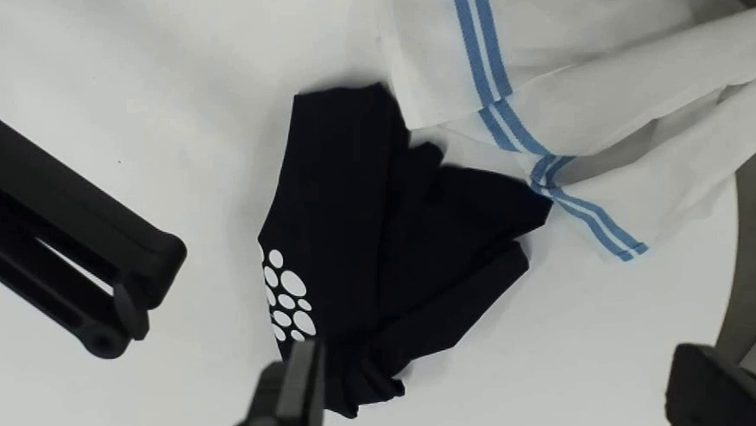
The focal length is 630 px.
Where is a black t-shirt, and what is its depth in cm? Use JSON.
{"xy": [339, 214], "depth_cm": 55.1}
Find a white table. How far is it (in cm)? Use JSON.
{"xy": [201, 111], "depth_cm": 54.6}
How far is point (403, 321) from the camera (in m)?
0.602
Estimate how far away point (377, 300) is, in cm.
59.9
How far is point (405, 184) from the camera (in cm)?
54.5
